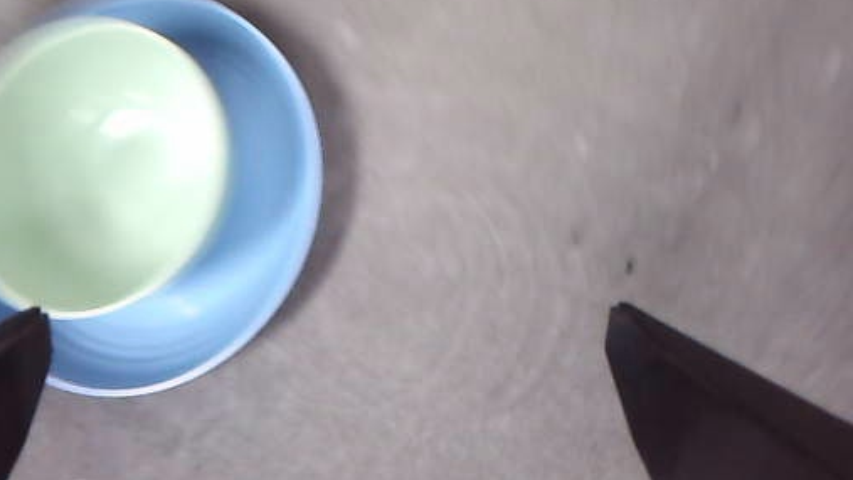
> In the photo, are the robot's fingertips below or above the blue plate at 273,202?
In the photo, the robot's fingertips are below the blue plate at 273,202.
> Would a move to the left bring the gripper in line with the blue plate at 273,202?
Yes.
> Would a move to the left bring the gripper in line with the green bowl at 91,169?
Yes.
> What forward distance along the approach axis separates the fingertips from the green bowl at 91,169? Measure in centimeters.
The green bowl at 91,169 is 26.0 centimeters ahead.
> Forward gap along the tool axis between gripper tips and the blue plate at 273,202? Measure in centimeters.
Around 23.1 centimeters to go.
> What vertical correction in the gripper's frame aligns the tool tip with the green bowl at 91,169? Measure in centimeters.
The up/down move of the end effector in its own frame that lines it up with the green bowl at 91,169 is 8.1 centimeters down.
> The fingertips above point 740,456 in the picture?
Yes.
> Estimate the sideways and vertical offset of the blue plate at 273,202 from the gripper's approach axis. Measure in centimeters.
It's 2.7 centimeters to the left and 8.7 centimeters down.
